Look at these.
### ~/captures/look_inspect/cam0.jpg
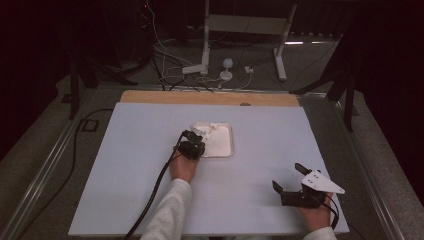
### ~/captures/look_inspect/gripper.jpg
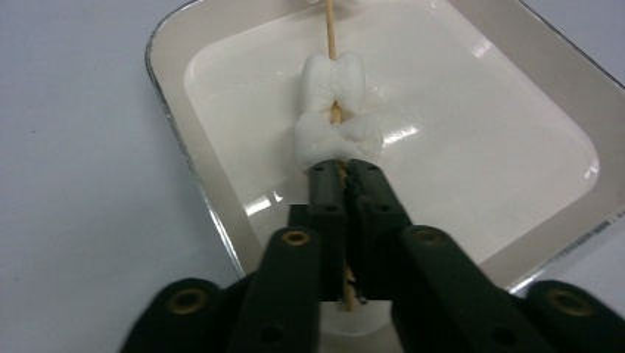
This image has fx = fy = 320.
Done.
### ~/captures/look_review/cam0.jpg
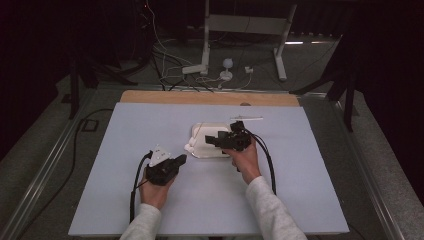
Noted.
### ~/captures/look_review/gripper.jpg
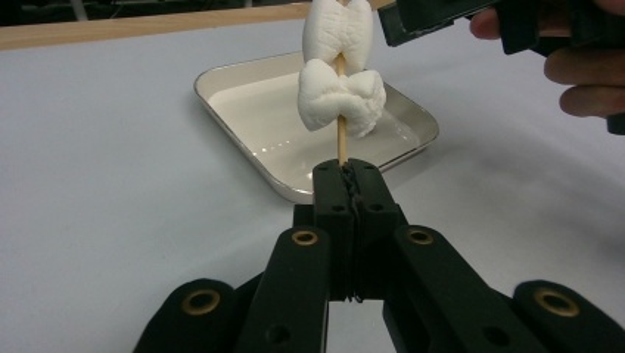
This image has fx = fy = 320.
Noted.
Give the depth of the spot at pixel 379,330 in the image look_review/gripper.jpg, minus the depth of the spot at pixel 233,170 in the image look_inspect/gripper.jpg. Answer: 3.2 centimetres
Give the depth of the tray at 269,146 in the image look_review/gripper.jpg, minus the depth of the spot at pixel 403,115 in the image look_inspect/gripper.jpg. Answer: 9.6 centimetres
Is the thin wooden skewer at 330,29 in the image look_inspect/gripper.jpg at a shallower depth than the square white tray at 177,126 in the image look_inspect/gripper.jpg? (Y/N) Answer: N
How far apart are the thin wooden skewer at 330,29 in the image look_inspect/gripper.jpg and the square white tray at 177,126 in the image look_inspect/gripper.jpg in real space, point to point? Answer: 8.1 centimetres
